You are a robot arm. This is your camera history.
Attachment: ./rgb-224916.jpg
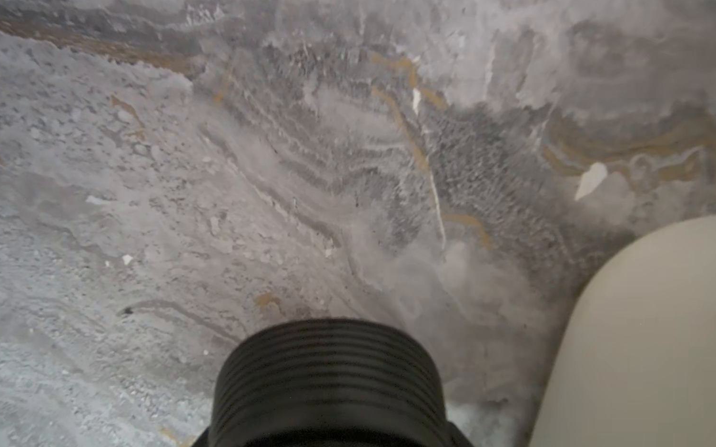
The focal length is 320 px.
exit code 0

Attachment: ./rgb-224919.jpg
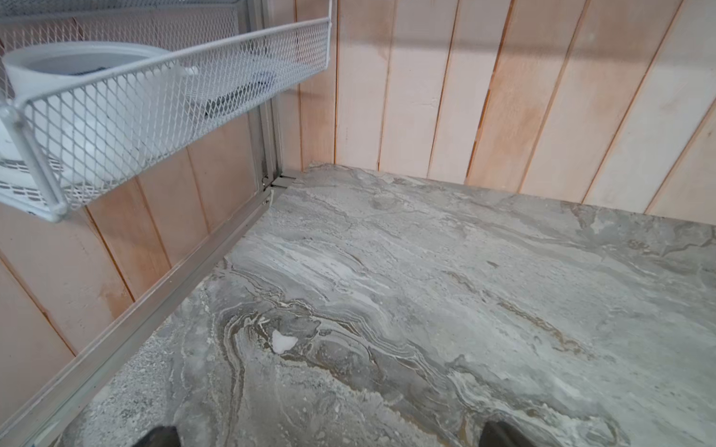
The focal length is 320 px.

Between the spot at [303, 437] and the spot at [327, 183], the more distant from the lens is the spot at [327, 183].
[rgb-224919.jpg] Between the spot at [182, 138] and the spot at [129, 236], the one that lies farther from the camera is the spot at [129, 236].
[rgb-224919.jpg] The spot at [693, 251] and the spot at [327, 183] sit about thirty-nine centimetres from each other.
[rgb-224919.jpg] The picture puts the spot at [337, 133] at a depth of forty-six centimetres.
